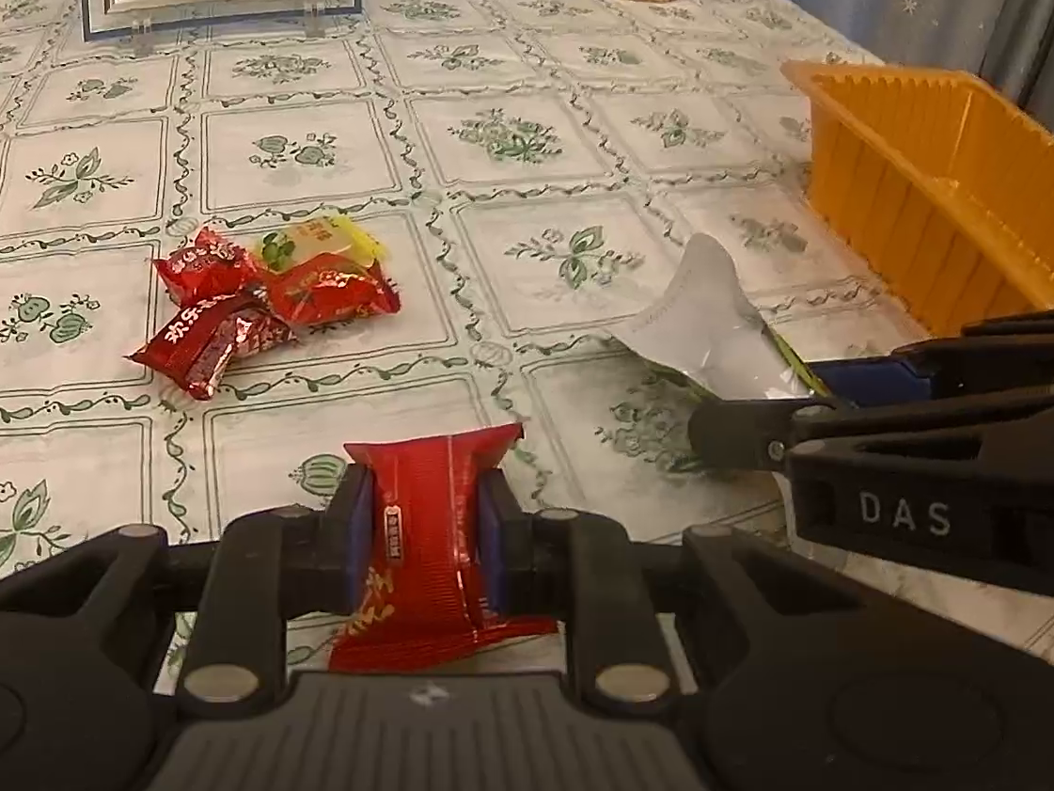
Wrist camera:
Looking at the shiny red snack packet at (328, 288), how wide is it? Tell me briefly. Approximately 0.022 meters.
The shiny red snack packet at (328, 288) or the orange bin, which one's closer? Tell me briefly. The closer one is the shiny red snack packet.
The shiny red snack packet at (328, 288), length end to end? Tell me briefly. I'd say 0.039 meters.
